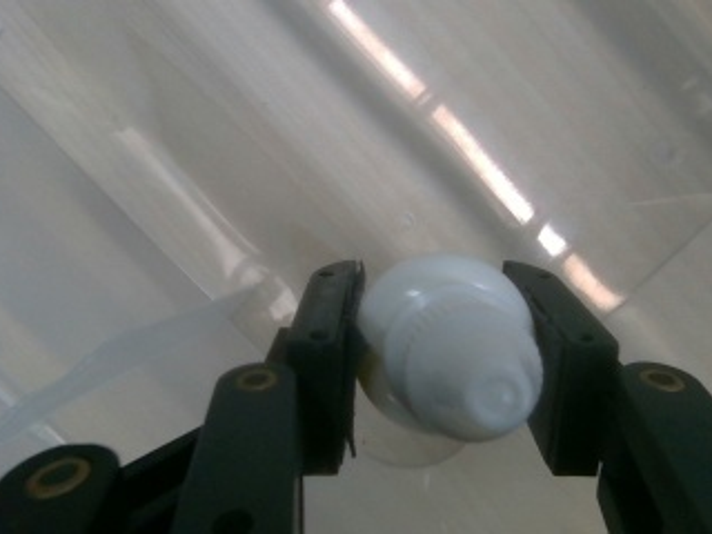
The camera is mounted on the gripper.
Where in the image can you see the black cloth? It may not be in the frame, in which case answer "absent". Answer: absent
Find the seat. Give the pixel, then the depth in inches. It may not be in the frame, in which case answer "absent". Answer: absent
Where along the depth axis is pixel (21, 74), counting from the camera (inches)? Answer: 6.7 inches
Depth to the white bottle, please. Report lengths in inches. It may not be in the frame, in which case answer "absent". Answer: 2.7 inches
